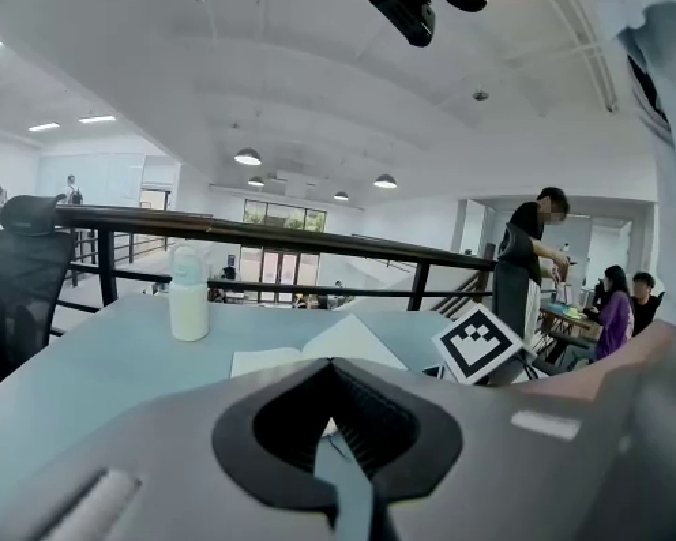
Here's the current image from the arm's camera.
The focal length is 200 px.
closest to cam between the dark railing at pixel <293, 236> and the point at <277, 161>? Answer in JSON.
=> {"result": "dark railing at pixel <293, 236>"}
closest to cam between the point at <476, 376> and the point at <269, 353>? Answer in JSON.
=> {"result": "point at <476, 376>"}
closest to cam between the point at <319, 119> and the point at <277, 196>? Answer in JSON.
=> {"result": "point at <319, 119>"}
